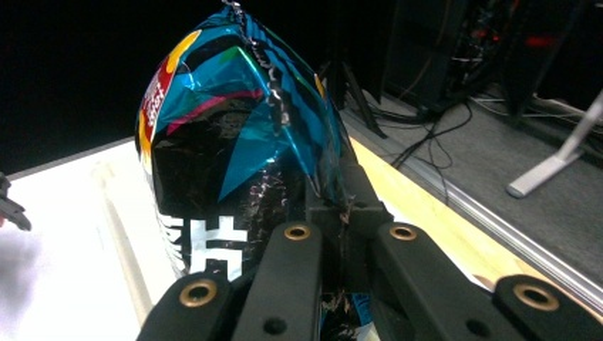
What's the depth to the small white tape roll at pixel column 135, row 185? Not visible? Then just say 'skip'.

skip

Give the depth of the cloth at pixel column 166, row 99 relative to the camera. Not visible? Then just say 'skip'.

skip

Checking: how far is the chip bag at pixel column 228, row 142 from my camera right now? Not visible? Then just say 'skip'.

9.6 centimeters.

